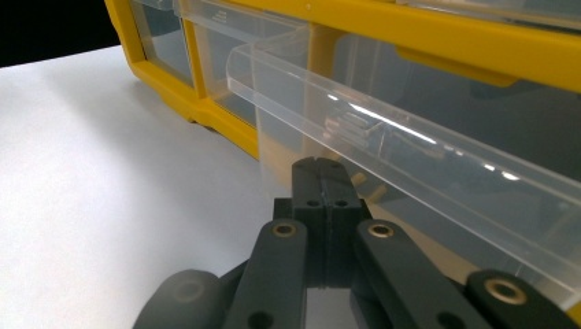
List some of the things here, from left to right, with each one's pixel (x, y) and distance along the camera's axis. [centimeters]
1. clear plastic drawer: [161, 33], 26.4 cm
2. clear plastic drawer: [221, 26], 16.9 cm

